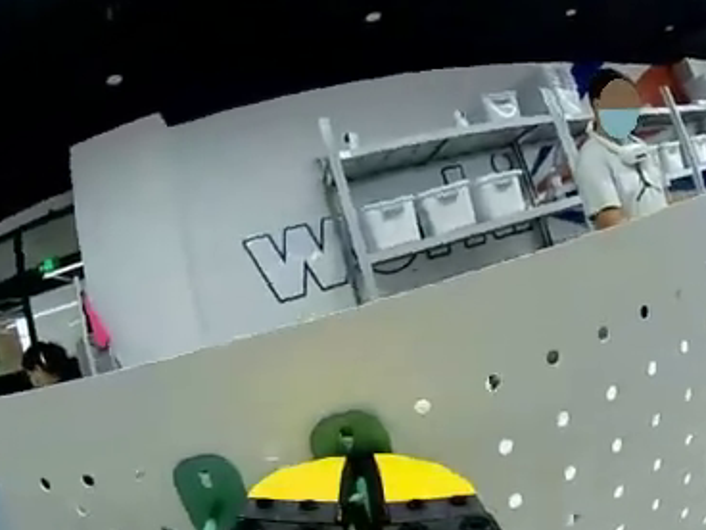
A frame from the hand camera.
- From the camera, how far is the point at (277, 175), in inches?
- approx. 105.2 in
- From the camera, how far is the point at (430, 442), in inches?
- approx. 4.9 in
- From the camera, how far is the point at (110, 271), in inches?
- approx. 90.3 in
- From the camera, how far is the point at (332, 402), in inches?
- approx. 4.9 in
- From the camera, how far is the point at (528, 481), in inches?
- approx. 5.0 in
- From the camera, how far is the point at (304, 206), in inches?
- approx. 105.2 in
